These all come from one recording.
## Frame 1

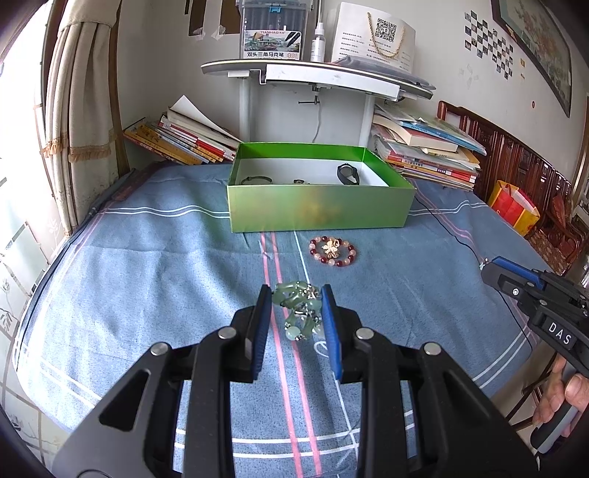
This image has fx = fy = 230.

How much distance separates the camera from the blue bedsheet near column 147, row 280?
22.5 centimetres
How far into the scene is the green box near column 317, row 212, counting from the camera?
30.5 centimetres
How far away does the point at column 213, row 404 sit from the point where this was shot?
4.1 centimetres
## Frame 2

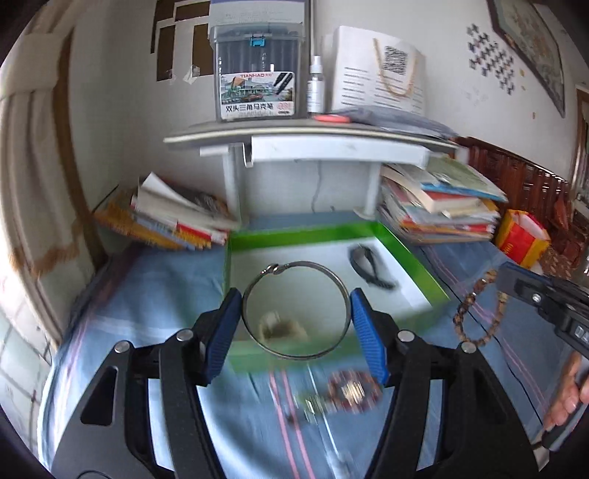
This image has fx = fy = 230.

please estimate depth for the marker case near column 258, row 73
29.7 centimetres
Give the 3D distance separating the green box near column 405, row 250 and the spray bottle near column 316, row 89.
31.6 centimetres
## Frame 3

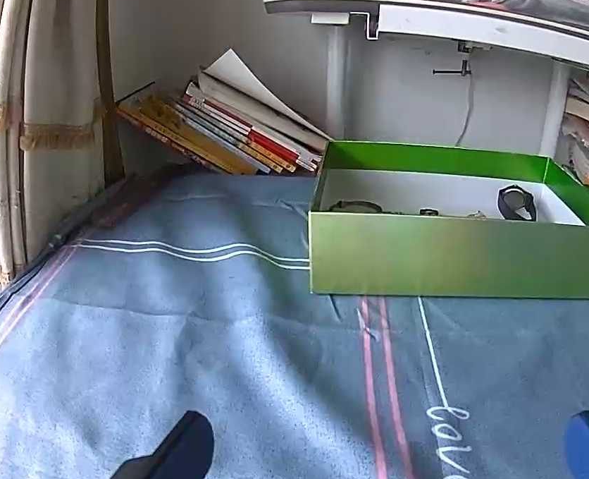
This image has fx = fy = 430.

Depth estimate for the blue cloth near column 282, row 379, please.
26.5 centimetres
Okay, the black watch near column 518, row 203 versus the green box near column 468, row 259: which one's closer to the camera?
the green box
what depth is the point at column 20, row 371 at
28.2 centimetres
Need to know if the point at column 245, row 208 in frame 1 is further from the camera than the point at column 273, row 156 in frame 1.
no
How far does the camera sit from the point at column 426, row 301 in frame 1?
23.0 centimetres
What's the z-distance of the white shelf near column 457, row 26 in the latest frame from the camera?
35.9 centimetres
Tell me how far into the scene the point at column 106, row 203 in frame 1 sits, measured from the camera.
34.8 centimetres
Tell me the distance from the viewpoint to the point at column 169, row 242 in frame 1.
28.1 centimetres
